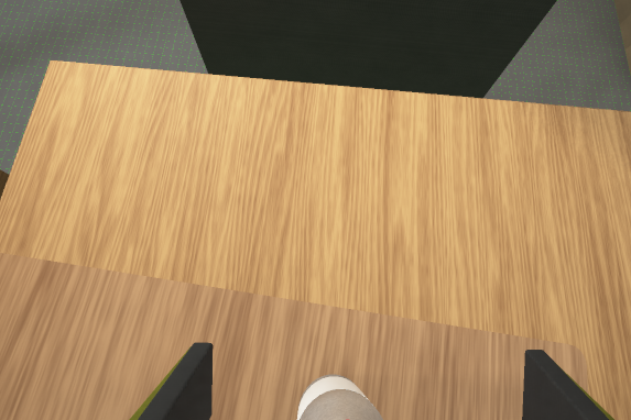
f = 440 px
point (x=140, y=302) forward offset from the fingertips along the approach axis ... 0.158 m
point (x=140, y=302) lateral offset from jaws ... Left by 0.144 m
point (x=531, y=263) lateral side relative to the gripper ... Right
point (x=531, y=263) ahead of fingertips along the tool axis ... 0.189 m
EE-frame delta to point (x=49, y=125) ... Left by 0.233 m; up by 0.086 m; forward by 0.204 m
